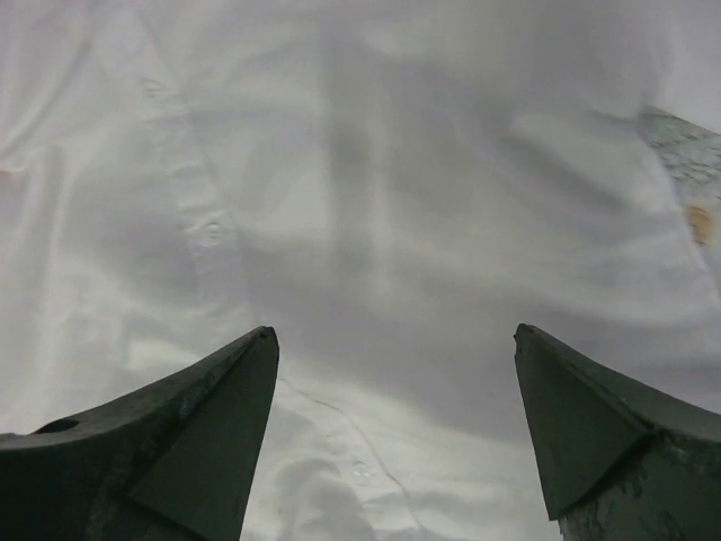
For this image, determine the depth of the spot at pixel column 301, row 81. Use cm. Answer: ~23.2 centimetres.
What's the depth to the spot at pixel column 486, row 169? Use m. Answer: ~0.217 metres.
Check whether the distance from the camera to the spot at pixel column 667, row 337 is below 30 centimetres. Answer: Yep.
